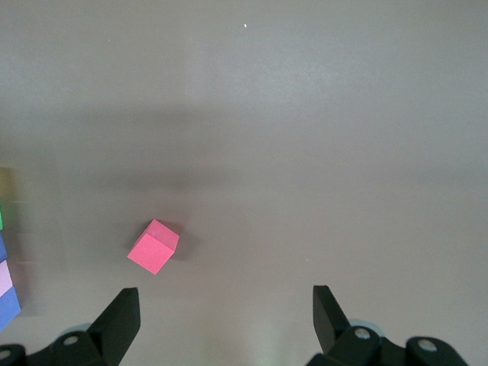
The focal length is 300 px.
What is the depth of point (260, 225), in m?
0.58
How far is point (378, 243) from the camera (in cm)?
60.7
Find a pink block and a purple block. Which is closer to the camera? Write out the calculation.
Pink block: at (155, 247), depth ≈ 51.4 cm
Purple block: at (12, 313), depth ≈ 57.9 cm
Depths: 51.4 < 57.9
Closer to the camera: pink block
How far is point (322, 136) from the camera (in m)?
0.54
